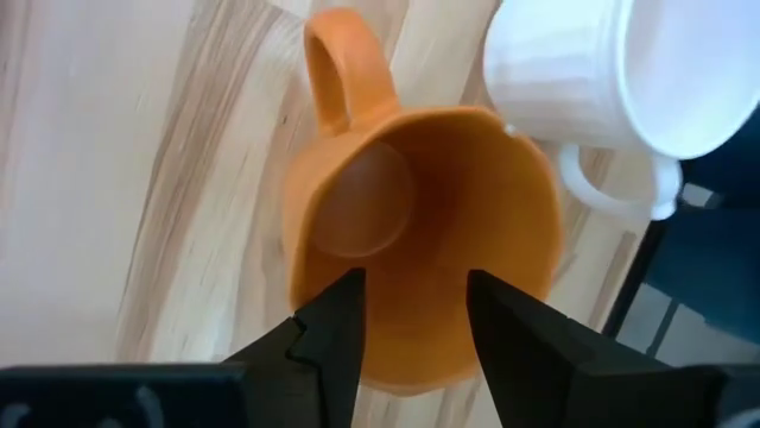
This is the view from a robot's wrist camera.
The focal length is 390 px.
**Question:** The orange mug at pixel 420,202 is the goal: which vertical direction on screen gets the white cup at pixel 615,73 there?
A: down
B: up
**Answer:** A

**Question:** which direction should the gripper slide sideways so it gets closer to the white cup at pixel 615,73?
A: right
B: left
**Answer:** A

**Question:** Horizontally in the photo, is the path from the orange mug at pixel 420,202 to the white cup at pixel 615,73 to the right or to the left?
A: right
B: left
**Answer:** A

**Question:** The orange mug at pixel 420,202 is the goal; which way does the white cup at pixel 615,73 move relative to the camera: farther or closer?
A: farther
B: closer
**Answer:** A

